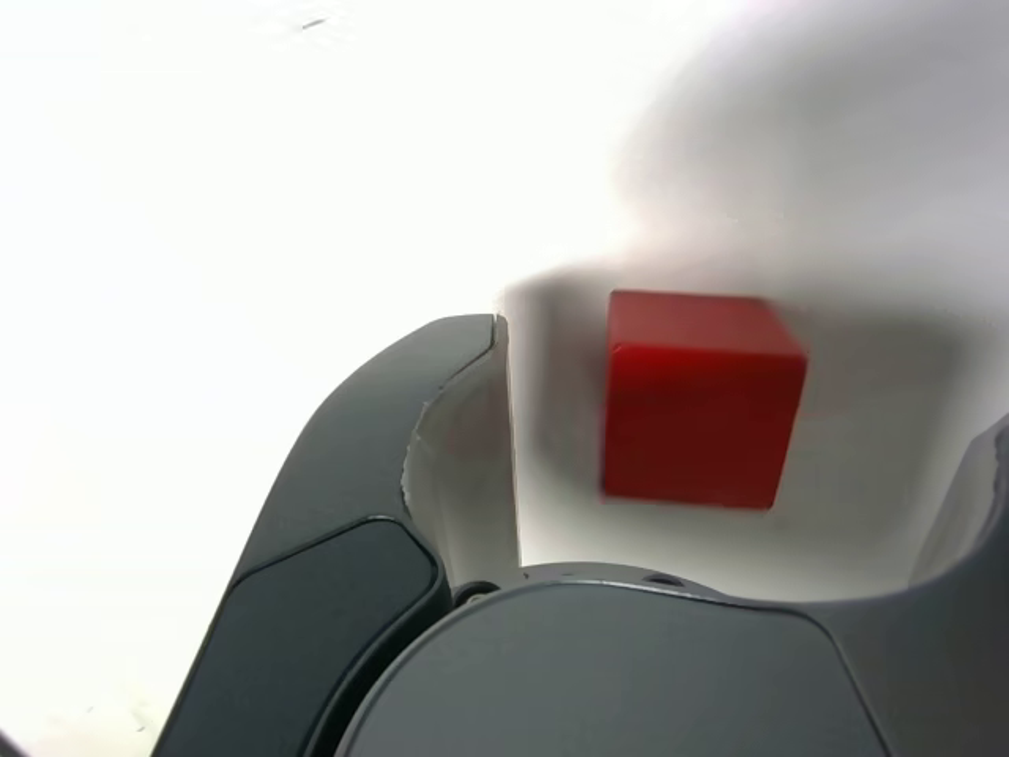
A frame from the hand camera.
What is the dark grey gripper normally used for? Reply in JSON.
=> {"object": "gripper", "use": "grasping and holding objects"}
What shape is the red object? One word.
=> Cube
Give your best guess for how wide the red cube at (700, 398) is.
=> 3.9 cm
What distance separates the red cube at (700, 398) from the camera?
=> 12.6 cm
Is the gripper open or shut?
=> The gripper is open.
